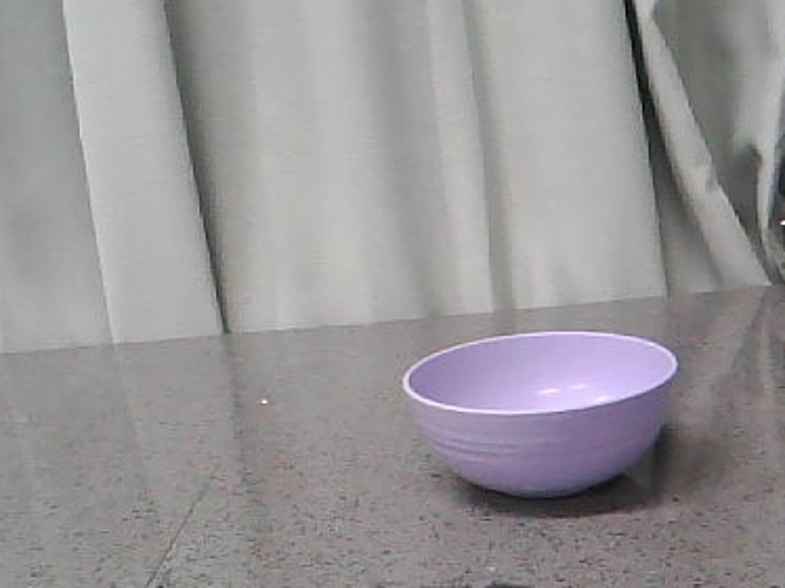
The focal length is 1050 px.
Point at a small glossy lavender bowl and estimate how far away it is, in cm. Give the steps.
Location: (536, 414)
Edges: (414, 414), (664, 414)
Size in pixels = 664 - 414 = 250 px
Physical size ≈ 11.5 cm
Distance = focal length × physical size / size in pixels = 1050 × 11.5 / 250 = 48.3 cm
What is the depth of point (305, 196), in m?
0.89
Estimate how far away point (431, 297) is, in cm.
91.0
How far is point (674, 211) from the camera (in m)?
0.90
